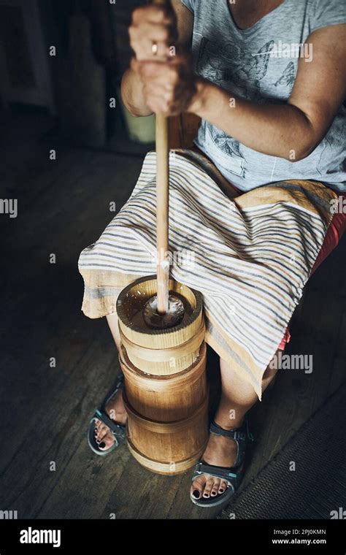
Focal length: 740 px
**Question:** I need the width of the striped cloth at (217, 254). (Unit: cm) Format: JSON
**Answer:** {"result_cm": 44.7}

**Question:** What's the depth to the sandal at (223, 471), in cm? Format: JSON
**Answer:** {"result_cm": 166.6}

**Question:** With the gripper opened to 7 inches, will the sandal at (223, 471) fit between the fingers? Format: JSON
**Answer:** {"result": true}

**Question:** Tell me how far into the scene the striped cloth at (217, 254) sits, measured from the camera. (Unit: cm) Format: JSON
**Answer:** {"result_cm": 149.0}

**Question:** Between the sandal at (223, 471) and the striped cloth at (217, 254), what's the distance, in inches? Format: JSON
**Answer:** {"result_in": 20.4}

